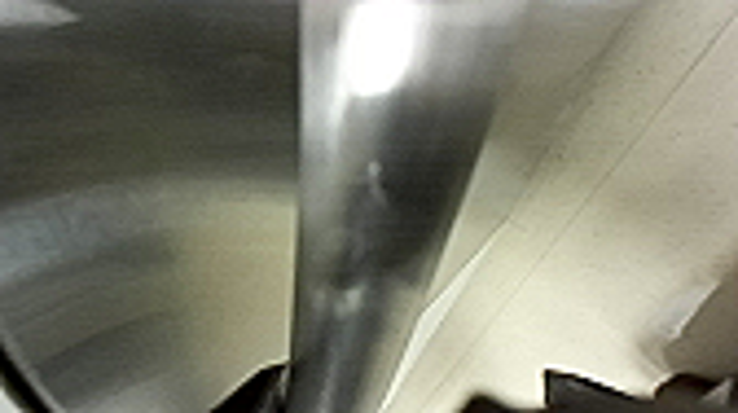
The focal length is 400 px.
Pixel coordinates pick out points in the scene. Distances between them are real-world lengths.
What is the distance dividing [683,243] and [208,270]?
2.623ft

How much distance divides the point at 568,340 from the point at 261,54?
2.995 feet

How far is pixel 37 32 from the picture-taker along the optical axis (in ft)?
0.28

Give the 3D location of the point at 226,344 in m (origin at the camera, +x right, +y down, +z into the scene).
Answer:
(-0.075, 0.073, 0.208)

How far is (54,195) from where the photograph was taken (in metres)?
0.11

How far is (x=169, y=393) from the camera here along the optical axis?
7.96 inches

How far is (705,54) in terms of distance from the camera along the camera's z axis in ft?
2.01

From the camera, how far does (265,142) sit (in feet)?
0.47

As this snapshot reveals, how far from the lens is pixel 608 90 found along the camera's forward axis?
68.8 cm

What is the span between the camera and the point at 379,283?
87 millimetres

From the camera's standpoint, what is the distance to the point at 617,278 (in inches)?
29.60

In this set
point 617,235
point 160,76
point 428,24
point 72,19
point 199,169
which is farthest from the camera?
point 617,235

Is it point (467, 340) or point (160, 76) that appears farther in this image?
point (467, 340)

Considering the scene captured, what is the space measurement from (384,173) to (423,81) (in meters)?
0.02

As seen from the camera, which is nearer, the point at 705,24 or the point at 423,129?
the point at 423,129

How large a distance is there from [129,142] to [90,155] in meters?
0.01

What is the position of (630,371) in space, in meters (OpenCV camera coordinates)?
(0.517, 0.326, 0.782)

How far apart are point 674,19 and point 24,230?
0.83m

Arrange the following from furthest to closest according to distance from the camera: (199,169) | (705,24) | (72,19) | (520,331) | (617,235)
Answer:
1. (520,331)
2. (617,235)
3. (705,24)
4. (199,169)
5. (72,19)

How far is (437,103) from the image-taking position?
0.07m

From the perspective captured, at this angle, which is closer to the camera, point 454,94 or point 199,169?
point 454,94

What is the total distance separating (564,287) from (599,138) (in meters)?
0.30

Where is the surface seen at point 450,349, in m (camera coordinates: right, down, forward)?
(0.221, 0.385, 1.069)
